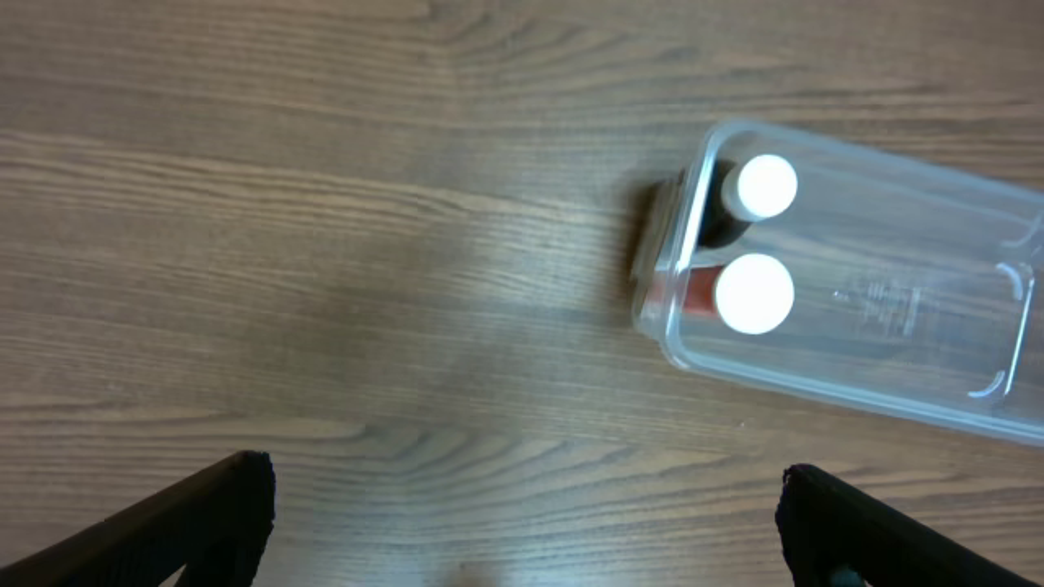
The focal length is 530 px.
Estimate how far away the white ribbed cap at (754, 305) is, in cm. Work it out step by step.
Real size ~ 3.4 cm
Opposite edges: (754, 255), (754, 333)
Size in the image = 333 - 255 = 78 px
Distance = focal length * real size / size in the image = 530 * 3.4 / 78 = 23.1 cm
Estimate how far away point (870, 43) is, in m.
0.378
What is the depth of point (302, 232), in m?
0.343
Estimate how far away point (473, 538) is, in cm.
35.9
